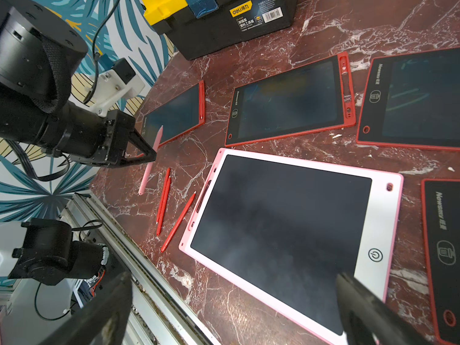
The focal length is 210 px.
Operator: Suppose you drive the end effector forward by 600 millimeters. Would you still come up short of the stylus seen at [147, 172]?
Robot: no
Operator: Lateral shift needed to align the end effector with the stylus seen at [147, 172]?
Robot: 183 millimeters to the left
